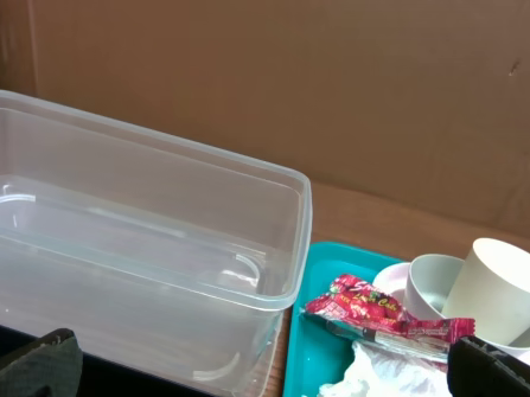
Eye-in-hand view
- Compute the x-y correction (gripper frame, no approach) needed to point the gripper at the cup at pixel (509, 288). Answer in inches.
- It's 7.4 inches right and 4.3 inches down in the gripper's frame.
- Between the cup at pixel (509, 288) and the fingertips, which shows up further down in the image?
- The fingertips are further down in the image.
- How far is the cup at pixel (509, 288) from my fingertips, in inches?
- Around 10.9 inches to the cup at pixel (509, 288).
